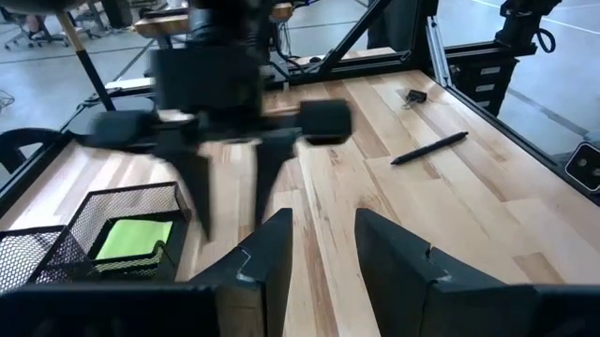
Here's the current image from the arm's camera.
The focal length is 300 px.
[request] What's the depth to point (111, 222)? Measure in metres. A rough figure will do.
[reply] Somewhere near 0.37 metres.
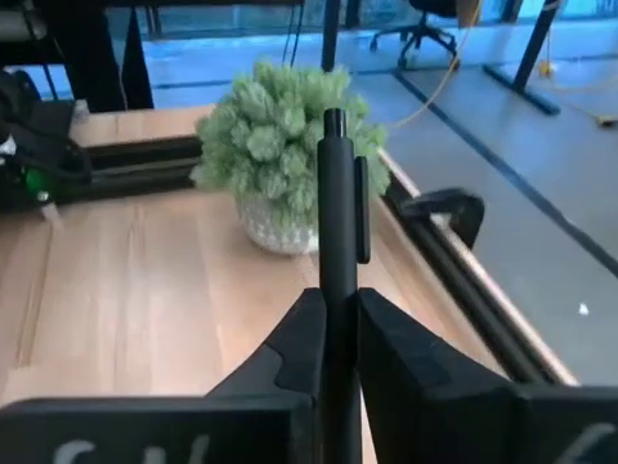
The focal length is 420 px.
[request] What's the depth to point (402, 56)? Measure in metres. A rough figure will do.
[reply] Somewhere near 3.20 metres.
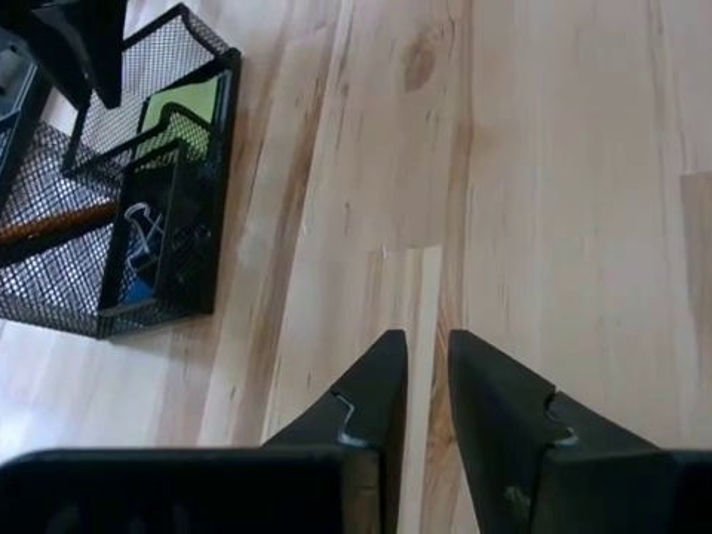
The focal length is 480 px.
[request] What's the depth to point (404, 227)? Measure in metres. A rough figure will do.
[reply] Somewhere near 0.24 metres.
